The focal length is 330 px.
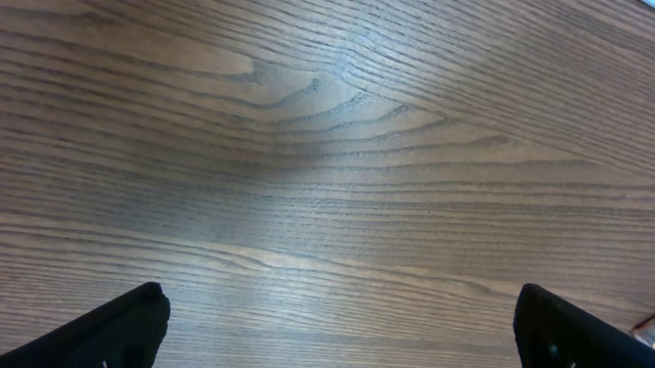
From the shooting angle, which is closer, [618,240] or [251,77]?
[251,77]

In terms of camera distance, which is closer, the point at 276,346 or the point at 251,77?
the point at 251,77

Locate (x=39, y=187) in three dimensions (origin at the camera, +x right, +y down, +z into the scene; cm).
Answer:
(-16.8, 0.2, 19.1)

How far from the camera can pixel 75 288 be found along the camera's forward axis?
0.22 m

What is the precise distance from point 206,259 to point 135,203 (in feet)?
0.19

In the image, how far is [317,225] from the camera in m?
0.24

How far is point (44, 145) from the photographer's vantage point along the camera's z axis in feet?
0.60

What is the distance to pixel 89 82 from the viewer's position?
0.18 m

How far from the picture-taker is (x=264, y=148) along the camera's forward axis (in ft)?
0.69

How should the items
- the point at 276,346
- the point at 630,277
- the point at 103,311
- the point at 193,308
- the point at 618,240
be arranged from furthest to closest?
the point at 630,277 → the point at 618,240 → the point at 276,346 → the point at 193,308 → the point at 103,311

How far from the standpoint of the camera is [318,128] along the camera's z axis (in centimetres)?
21.2

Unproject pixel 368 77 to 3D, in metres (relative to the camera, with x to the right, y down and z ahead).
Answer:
(0.025, -0.067, 0.208)

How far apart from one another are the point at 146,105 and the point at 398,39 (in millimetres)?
153

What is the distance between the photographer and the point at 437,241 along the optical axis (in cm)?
26.4

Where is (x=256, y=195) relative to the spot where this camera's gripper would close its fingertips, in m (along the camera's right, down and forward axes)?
(-0.047, -0.027, 0.125)

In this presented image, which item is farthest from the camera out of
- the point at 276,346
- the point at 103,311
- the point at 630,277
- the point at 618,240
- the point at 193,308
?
the point at 630,277

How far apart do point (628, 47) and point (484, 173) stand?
0.13 m

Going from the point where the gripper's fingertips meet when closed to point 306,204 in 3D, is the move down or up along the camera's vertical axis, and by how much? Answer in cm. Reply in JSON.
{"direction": "up", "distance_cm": 2.0}

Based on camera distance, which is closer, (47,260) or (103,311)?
(103,311)

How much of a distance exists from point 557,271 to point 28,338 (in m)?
0.42

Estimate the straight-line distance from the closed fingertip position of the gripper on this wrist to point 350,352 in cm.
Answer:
22.2

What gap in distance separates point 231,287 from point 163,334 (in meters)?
0.15

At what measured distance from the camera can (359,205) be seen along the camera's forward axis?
238 mm

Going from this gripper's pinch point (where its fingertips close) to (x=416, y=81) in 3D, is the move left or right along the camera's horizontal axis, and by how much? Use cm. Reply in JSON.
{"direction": "right", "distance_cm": 5.7}

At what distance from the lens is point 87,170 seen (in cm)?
19.3

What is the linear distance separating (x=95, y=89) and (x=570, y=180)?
34.1 centimetres

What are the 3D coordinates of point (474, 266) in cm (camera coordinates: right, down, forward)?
(12.4, 6.9, 28.1)
